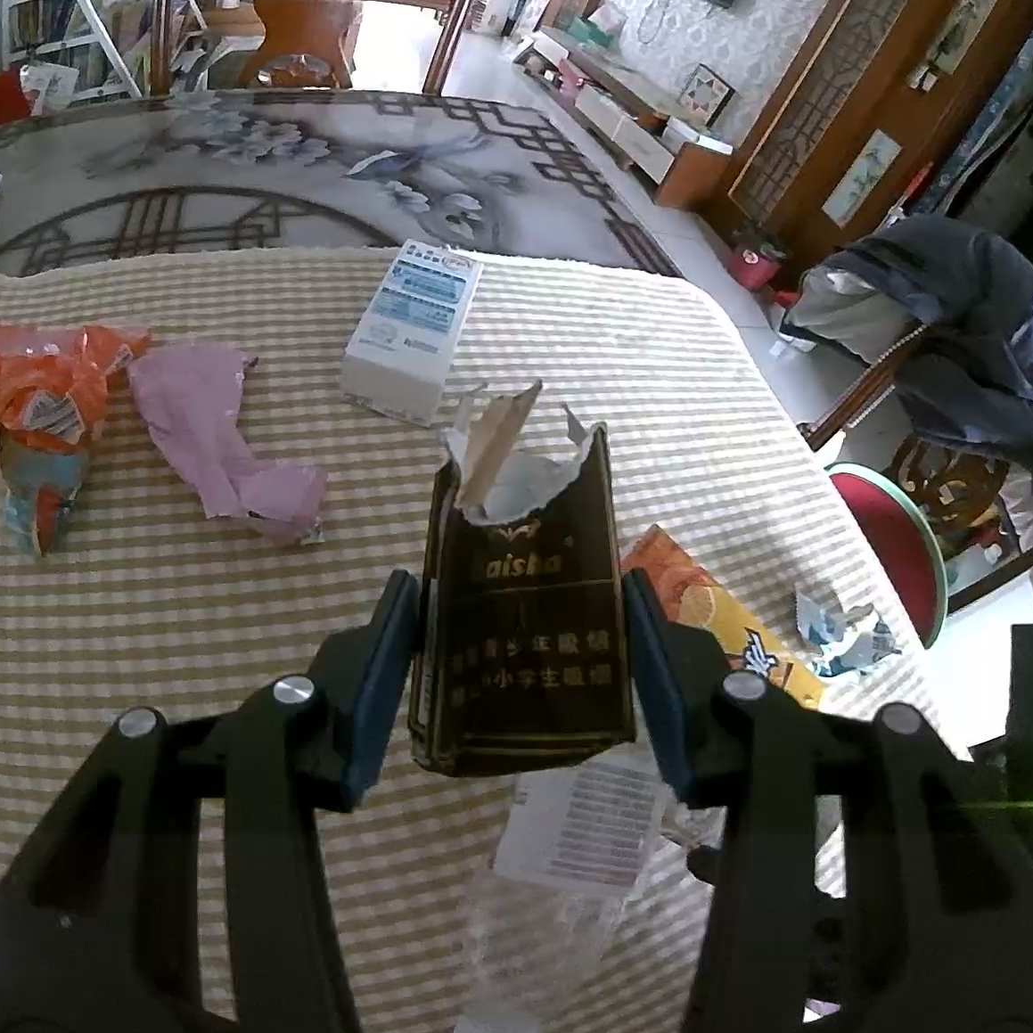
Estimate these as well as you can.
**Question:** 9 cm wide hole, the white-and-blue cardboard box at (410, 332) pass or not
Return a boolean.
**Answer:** True

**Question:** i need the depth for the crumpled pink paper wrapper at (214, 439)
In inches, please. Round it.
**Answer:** 8 in.

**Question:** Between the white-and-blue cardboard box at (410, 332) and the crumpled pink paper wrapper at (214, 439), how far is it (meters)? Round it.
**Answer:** 0.12 m.

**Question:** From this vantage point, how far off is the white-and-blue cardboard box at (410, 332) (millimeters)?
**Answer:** 270 mm.

